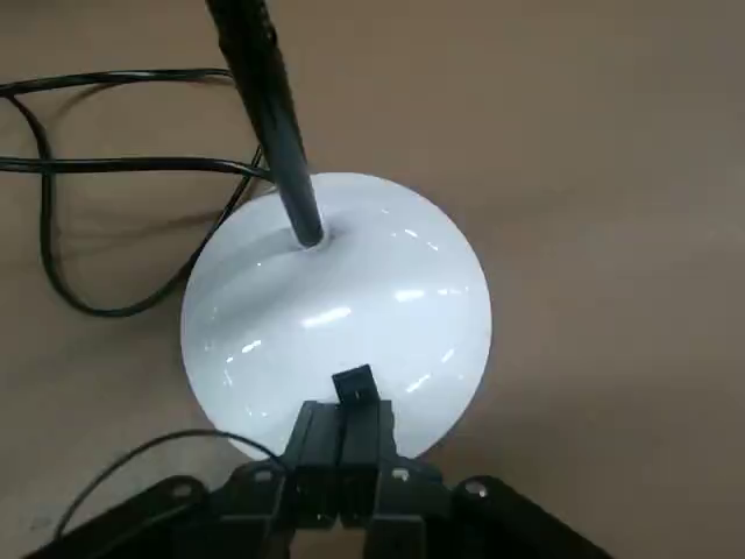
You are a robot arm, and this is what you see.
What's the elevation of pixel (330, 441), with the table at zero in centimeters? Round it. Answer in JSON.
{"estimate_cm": 8}
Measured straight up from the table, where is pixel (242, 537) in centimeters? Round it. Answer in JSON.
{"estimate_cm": 12}
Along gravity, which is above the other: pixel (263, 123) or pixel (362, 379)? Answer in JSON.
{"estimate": "pixel (263, 123)"}
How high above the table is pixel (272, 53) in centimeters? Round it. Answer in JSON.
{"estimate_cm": 13}
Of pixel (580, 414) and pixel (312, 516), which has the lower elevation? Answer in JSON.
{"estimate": "pixel (580, 414)"}
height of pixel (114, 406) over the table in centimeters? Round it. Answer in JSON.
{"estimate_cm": 0}
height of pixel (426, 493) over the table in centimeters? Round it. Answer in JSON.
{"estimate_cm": 10}
